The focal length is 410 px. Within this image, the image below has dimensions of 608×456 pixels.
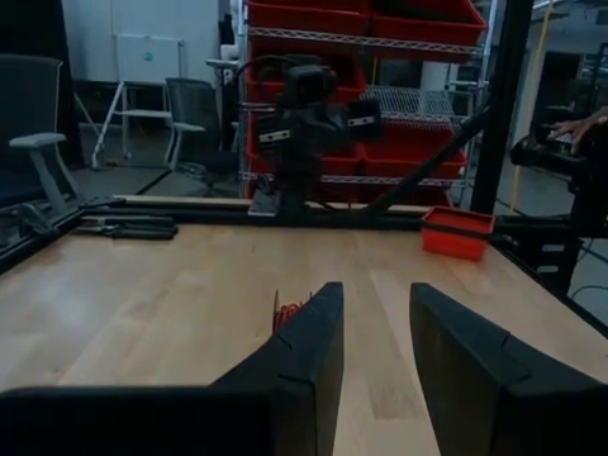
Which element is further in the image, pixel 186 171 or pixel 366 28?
pixel 186 171

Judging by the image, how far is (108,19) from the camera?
453.2 cm

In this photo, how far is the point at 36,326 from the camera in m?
0.44

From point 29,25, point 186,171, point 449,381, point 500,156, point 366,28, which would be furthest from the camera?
point 29,25

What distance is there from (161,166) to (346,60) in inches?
125.27

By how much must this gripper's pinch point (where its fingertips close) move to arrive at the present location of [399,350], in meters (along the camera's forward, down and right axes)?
(0.303, 0.105, 0.078)

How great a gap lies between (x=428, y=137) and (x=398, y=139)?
0.581 feet

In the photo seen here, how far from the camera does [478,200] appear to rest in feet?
2.48

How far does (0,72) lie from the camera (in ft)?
6.67

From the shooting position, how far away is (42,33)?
13.643ft

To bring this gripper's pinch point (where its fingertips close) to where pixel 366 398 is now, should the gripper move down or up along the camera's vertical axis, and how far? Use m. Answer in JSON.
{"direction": "down", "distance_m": 0.126}

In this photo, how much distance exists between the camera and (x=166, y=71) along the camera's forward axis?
4.70 meters

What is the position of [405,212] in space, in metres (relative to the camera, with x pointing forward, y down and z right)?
(0.825, -0.032, 0.210)

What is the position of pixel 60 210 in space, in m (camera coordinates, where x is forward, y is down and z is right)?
(1.996, -0.079, -1.125)

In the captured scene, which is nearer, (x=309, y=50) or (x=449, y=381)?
(x=449, y=381)

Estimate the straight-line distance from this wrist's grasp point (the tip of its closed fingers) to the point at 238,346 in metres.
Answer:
0.33

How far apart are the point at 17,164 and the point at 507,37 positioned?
2.12m

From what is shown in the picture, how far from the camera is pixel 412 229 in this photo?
773 millimetres

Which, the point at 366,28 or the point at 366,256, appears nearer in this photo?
the point at 366,256

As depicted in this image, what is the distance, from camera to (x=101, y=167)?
14.733 ft

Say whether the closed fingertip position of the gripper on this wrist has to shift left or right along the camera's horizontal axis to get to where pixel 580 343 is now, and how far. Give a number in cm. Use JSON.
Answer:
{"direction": "right", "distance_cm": 28.6}

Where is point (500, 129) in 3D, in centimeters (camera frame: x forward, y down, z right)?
(70.5, -17.6, 35.4)

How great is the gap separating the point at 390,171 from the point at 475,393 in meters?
2.10

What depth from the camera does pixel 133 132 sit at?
5.13 m

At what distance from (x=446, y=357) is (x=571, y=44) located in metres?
6.00

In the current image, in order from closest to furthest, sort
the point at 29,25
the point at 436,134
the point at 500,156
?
the point at 500,156 < the point at 436,134 < the point at 29,25

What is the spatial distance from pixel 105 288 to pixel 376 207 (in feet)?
1.53
